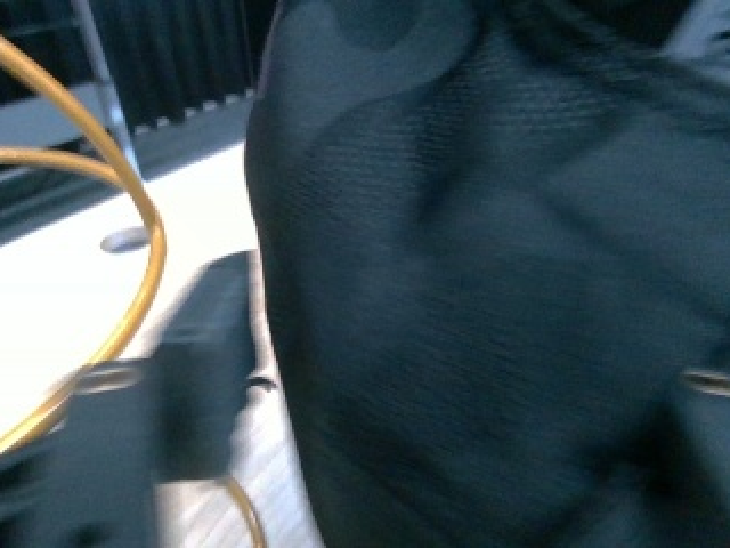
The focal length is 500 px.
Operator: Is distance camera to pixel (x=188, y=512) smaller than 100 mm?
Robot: no
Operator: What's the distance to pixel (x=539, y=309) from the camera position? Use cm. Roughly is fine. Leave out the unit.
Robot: 9
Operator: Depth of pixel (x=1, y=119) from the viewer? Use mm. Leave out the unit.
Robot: 1394
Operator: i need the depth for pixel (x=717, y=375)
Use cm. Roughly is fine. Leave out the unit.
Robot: 7
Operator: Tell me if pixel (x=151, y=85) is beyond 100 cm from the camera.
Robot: yes
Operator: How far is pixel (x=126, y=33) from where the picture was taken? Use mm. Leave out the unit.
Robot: 2008
